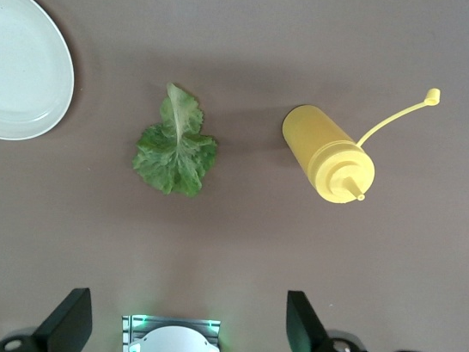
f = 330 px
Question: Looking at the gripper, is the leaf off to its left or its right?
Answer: left

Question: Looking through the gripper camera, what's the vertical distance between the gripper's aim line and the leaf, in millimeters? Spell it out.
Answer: forty-eight millimetres up

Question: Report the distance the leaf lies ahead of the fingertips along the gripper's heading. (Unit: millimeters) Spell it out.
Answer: three hundred thirty-two millimetres

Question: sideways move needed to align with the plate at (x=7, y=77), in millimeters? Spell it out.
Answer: two hundred sixty-three millimetres left

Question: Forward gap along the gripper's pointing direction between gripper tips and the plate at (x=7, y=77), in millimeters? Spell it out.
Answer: two hundred ninety-nine millimetres

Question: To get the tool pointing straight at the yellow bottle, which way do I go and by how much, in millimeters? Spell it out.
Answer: one hundred thirty-three millimetres right; fifty-five millimetres up

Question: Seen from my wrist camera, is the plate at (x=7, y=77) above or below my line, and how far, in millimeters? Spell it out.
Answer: one hundred sixty-one millimetres up

